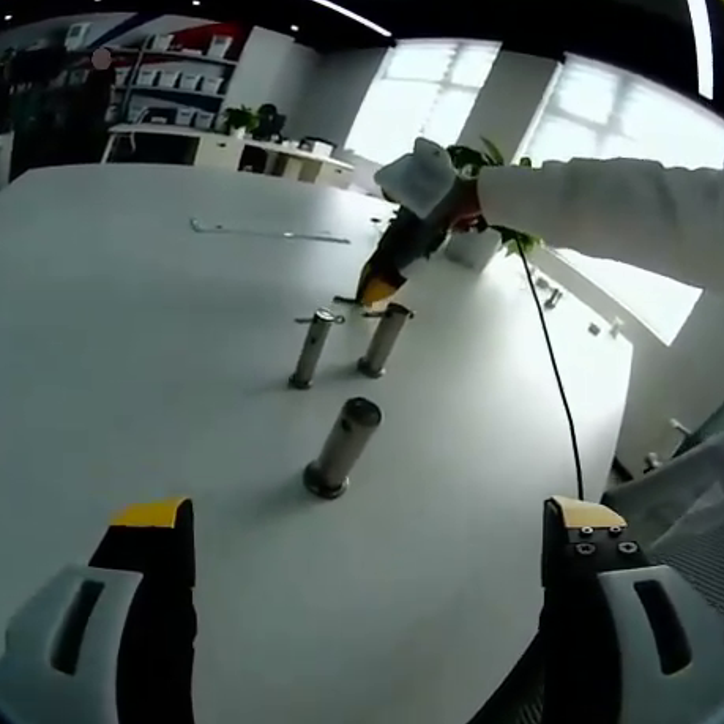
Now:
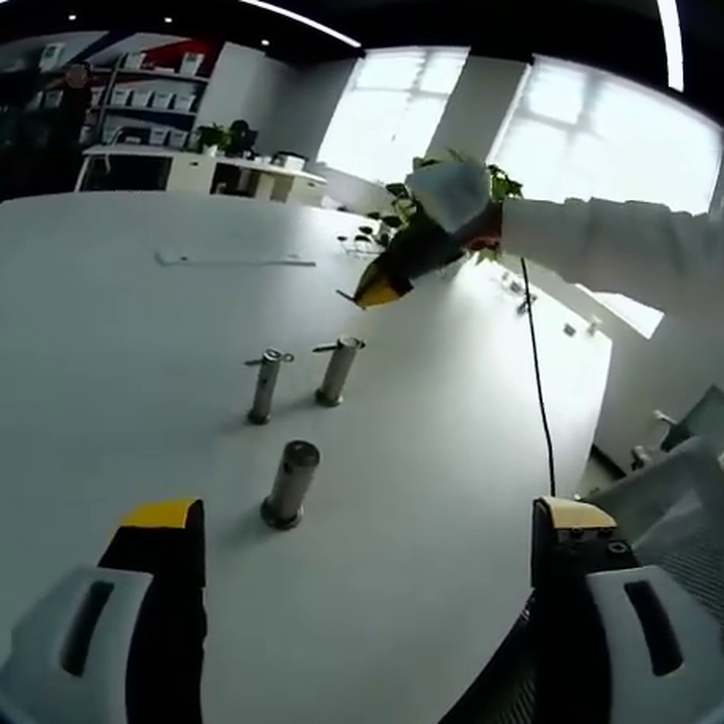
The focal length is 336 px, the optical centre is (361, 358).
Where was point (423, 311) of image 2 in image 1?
[450, 300]
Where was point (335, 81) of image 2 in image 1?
[364, 69]
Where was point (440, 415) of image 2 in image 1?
[478, 395]
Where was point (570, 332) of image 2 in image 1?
[594, 331]
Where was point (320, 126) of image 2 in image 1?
[349, 114]
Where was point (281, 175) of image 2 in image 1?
[309, 160]
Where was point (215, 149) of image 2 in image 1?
[242, 131]
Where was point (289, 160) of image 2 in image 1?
[317, 145]
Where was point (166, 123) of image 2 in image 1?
[192, 105]
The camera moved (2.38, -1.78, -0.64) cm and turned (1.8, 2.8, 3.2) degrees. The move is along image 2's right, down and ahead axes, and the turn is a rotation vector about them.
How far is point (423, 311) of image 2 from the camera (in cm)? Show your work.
In image 1: (450, 300)
Lens distortion: small
Corrected for the turn = (450, 300) rotated by (-1.8, -2.8, -3.2) degrees = (429, 307)
Parallax in x = 429 - 423 = 6 px, too small to triangulate
Estimated depth ≈ 60.5 cm
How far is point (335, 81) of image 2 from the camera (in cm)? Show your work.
In image 1: (364, 69)
Lens distortion: too large to triangulate
Estimated depth ≈ 337.0 cm
